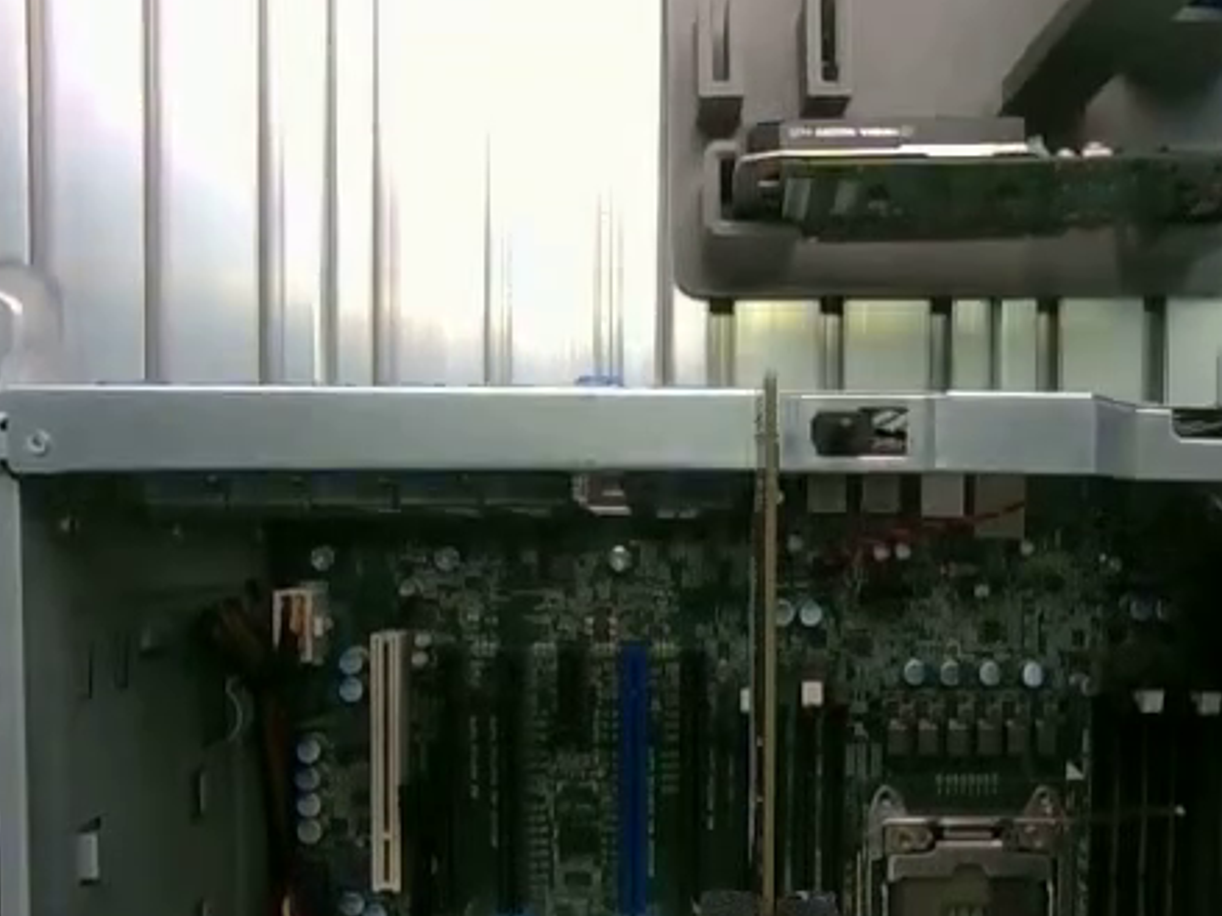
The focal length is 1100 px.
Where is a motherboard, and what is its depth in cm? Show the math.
Location: (530, 719)
Endpoints: (294, 798), (1089, 722)
Size in the image = √((1089 − 294)² + (798 − 722)²) = 799 px
Actual size ≈ 27.5 cm
Depth = focal length × actual size / size in the image = 1100 × 27.5 / 799 = 37.9 cm
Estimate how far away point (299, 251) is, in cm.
38.3
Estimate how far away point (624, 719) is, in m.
0.375
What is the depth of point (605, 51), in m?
0.386
